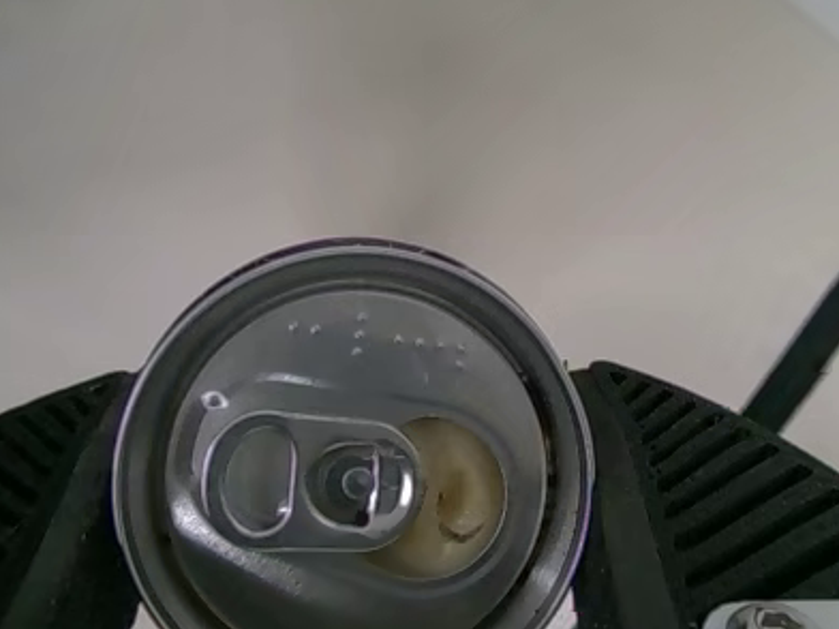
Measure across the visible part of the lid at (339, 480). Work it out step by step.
True size ≈ 5.5 cm
Edge pixels: (114, 480), (589, 480)
Size in pixels = 589 − 114 = 475 px
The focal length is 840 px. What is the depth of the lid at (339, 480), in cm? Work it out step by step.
Depth = focal length × true size ÷ size in pixels = 840 × 5.5 ÷ 475 = 9.7 cm
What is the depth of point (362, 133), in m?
0.342
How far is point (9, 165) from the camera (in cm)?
33.1
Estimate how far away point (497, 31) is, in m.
0.350
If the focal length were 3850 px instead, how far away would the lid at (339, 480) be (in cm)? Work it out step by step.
Depth = focal length × true size ÷ size in pixels = 3850 × 5.5 ÷ 475 = 44.6 cm
